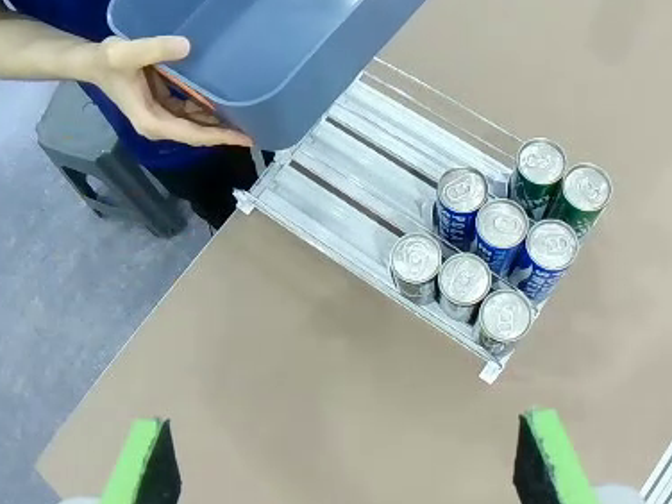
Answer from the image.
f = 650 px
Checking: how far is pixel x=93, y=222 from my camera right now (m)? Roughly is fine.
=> It's 1.85 meters away.
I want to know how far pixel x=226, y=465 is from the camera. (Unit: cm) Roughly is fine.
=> I'd estimate 72 centimeters.
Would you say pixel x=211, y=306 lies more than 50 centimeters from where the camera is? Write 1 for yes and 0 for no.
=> 1
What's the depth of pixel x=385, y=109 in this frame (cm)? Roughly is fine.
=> Depth: 81 centimeters.
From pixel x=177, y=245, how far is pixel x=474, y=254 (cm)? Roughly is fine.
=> Looks like 128 centimeters.
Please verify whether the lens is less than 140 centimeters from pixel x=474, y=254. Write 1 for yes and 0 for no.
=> 1
